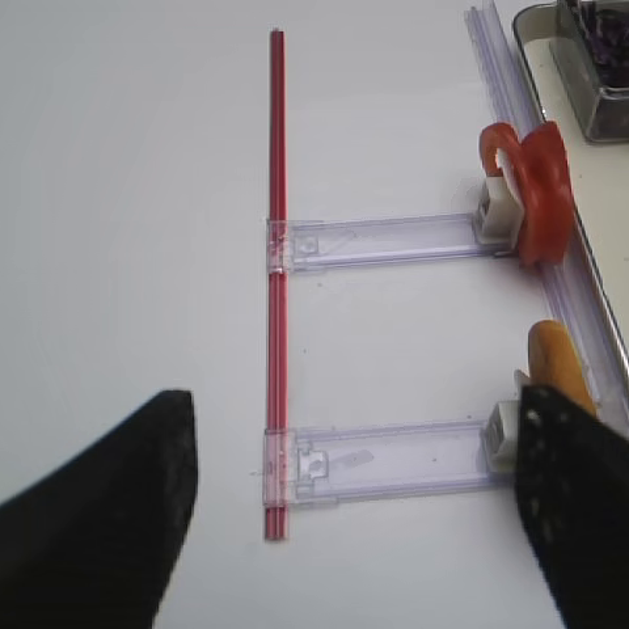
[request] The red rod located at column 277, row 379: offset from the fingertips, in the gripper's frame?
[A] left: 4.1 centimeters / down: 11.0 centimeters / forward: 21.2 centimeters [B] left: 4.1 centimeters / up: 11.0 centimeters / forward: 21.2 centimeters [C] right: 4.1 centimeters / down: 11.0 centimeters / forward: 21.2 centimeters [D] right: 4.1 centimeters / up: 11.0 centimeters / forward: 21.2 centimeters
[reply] [A] left: 4.1 centimeters / down: 11.0 centimeters / forward: 21.2 centimeters
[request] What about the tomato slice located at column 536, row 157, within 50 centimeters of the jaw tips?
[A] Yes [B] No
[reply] [A] Yes
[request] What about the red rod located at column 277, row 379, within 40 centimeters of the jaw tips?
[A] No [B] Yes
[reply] [B] Yes
